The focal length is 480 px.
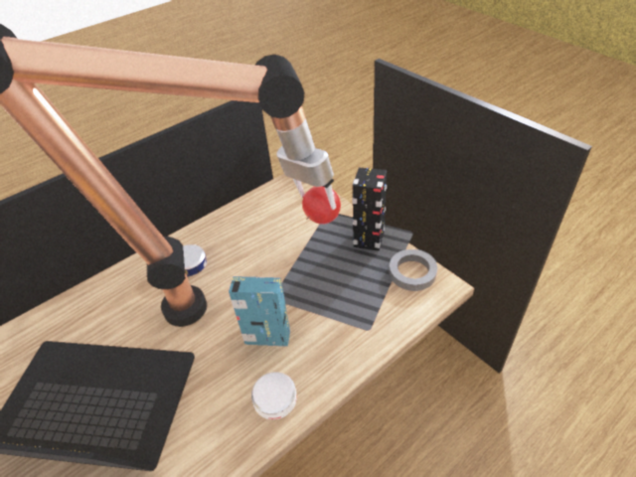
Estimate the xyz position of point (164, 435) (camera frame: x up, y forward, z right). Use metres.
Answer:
(-0.368, 0.888, -0.286)

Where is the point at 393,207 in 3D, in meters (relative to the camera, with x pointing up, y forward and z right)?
(0.117, 1.784, 0.281)

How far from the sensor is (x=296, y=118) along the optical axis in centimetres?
82.2

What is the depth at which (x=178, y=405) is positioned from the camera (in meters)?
0.94

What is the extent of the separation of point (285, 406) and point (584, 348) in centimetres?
144.2

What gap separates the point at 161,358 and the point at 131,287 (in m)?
0.24

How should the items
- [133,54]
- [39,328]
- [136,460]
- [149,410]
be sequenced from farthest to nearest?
[39,328], [149,410], [136,460], [133,54]

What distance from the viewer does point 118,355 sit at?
1.02 meters

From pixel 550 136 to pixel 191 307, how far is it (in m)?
0.93

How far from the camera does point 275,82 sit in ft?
2.48

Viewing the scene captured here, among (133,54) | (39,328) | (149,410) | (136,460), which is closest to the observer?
(133,54)

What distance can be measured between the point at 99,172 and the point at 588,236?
219.0cm

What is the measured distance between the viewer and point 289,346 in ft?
3.35

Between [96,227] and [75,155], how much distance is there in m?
0.64

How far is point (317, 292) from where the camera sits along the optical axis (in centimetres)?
112.0

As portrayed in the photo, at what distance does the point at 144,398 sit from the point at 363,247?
1.984ft

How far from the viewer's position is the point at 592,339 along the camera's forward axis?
1.86 m

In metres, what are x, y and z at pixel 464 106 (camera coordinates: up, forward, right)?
(0.357, 1.292, 0.397)

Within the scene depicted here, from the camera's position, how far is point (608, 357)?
180.0 centimetres

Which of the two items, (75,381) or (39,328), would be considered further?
(39,328)

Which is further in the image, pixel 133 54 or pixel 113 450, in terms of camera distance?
pixel 113 450

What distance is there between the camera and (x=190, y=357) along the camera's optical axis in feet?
3.30

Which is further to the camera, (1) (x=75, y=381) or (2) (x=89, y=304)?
(2) (x=89, y=304)
